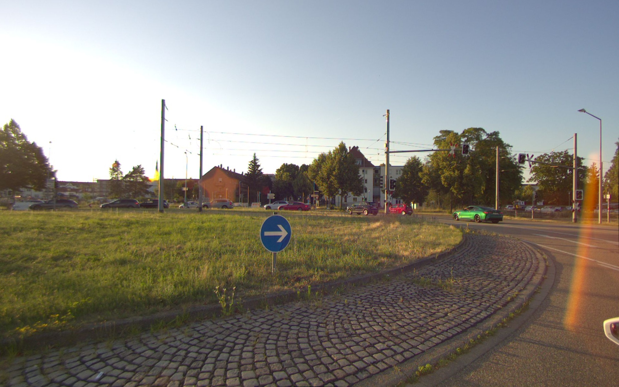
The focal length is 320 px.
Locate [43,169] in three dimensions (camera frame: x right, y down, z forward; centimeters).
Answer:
(-4893, -458, 5787)

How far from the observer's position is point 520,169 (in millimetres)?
58108

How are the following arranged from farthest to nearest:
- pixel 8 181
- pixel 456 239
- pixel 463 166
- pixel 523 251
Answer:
pixel 8 181 → pixel 463 166 → pixel 456 239 → pixel 523 251

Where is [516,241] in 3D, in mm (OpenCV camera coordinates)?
(7268, 1544, 11283)

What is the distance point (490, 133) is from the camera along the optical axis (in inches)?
1997

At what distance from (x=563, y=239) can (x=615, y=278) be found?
800 cm

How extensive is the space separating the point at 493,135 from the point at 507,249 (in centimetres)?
4945

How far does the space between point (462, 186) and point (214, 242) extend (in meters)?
43.7

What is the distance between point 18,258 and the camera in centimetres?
571

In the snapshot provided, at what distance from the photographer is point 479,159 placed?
156 ft

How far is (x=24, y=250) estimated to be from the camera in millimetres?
6159

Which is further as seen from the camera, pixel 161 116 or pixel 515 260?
pixel 161 116

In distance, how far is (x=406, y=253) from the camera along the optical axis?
24.1 ft

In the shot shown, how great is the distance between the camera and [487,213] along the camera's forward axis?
83.5 ft

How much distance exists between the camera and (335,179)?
56284 millimetres

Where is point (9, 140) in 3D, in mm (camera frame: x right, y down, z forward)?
(-52701, -9199, 55239)

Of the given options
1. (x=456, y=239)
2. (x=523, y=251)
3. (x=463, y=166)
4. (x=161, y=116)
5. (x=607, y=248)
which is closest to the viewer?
(x=523, y=251)

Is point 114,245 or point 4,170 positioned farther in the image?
point 4,170

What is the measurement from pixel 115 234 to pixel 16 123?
225ft

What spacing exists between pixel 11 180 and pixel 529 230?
72.7m

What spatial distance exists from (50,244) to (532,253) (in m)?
11.8

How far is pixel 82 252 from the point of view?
6308 millimetres

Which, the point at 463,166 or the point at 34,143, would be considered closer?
the point at 463,166
